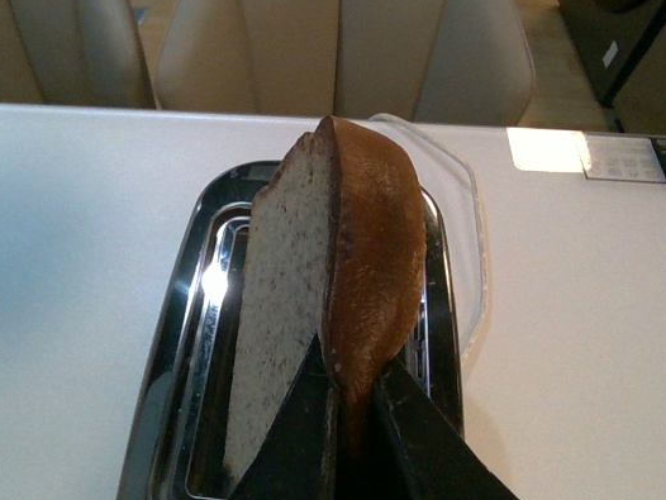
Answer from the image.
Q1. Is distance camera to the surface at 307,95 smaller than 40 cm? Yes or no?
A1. No

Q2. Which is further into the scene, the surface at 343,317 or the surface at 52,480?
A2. surface at 52,480

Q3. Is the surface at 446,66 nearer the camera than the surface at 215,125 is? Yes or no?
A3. No

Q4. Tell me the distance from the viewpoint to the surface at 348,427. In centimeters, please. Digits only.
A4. 7.9

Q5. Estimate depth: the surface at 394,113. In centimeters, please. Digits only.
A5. 77.0

